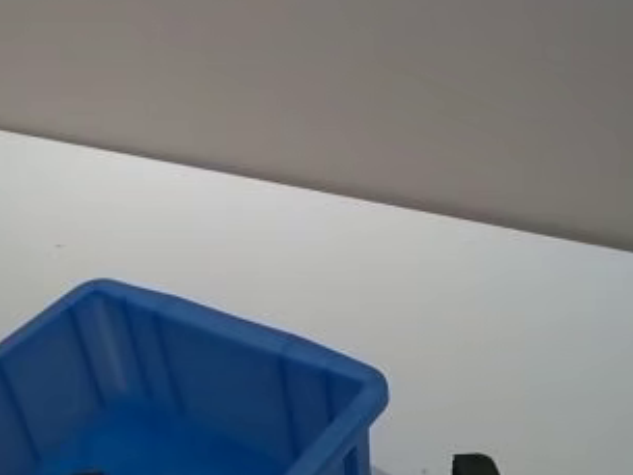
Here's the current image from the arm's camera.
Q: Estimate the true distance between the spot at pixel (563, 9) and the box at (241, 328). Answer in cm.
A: 26.1 centimeters.
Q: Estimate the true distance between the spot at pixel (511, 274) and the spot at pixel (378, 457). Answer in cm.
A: 16.4 centimeters.
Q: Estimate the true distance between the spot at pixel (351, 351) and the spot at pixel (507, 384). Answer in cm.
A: 8.6 centimeters.
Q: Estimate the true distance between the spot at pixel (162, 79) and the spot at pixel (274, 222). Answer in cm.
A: 16.5 centimeters.
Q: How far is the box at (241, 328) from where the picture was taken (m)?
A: 0.364 meters.
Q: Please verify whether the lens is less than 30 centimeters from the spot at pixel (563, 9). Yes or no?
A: No.
